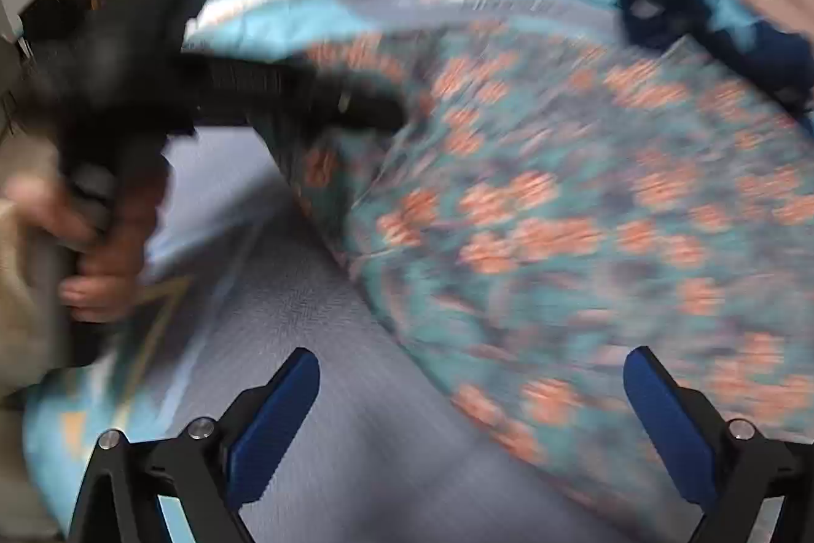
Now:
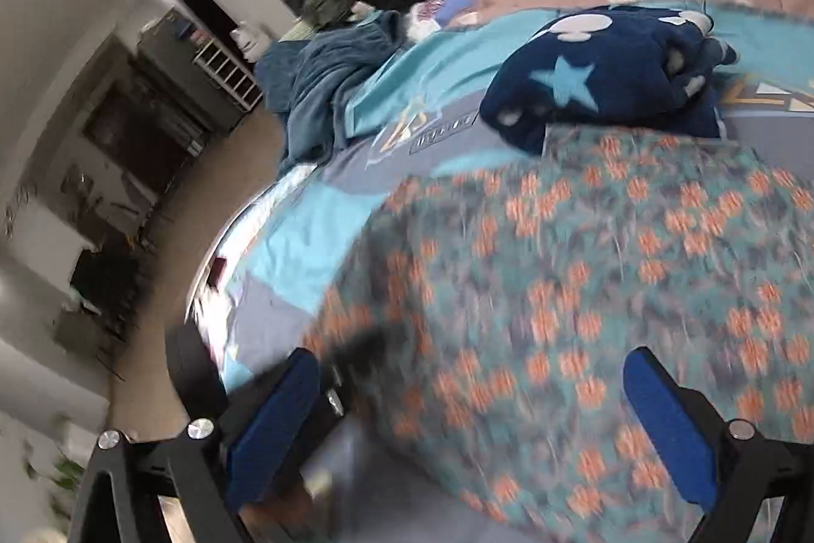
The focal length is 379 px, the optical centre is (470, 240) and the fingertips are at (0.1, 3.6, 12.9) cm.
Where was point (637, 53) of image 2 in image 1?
[794, 43]
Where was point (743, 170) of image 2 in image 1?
out of view
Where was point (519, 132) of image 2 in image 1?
[645, 29]
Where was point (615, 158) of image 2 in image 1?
[734, 103]
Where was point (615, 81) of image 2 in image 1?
[776, 46]
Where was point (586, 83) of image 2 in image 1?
[750, 27]
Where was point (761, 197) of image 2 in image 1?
out of view
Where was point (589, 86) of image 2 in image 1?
[754, 30]
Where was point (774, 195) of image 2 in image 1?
out of view
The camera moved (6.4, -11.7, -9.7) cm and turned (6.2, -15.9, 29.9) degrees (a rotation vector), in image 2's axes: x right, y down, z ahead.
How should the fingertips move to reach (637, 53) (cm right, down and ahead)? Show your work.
Match in image 1: (794, 43)
Lens distortion: too large to triangulate
Depth ≈ 22.7 cm
Right of the camera ≈ 11.9 cm
Down from the camera ≈ -13.3 cm
Offset = (right, down, depth) - fingertips = (11.9, -13.3, 22.7) - (0.1, 3.6, 12.9) = (11.8, -16.9, 9.8) cm
Between the fingers? no
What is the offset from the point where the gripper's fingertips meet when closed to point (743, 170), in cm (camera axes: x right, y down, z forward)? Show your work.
Match in image 1: out of view, so can't triangulate
Depth ≈ 22.3 cm
Right of the camera ≈ 20.2 cm
Down from the camera ≈ -5.2 cm
Offset = (right, down, depth) - fingertips = (20.2, -5.2, 22.3) - (0.1, 3.6, 12.9) = (20.1, -8.8, 9.4) cm
Between the fingers? no
